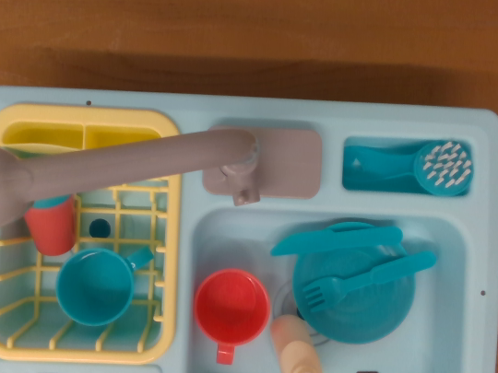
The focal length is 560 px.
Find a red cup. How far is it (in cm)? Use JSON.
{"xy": [233, 307], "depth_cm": 47.1}
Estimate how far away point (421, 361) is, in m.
0.471
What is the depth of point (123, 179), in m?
0.243
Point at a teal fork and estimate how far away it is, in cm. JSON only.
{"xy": [326, 291], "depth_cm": 46.3}
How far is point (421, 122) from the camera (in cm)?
41.3
